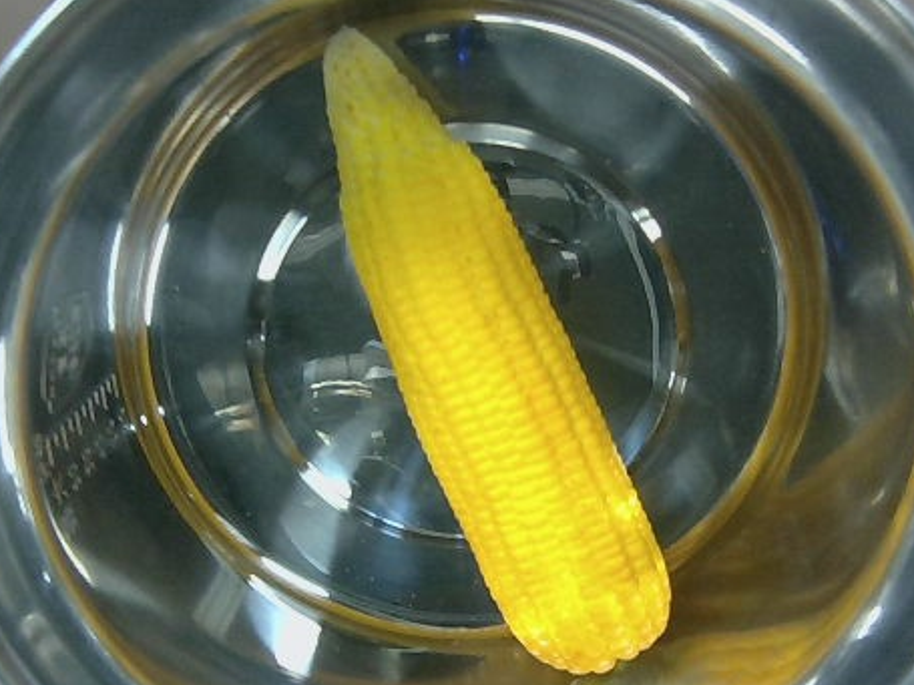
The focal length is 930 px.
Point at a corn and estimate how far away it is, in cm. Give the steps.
Location: (507, 420)
Edge pixels: (337, 33), (614, 661)
Size in pixels = √((614 − 337)² + (661 − 33)²) = 686 px
True size ≈ 18.0 cm
Depth = focal length × true size / size in pixels = 930 × 18.0 / 686 = 24.4 cm
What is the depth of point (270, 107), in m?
0.248
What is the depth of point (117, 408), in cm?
24.8
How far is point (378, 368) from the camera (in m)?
0.287
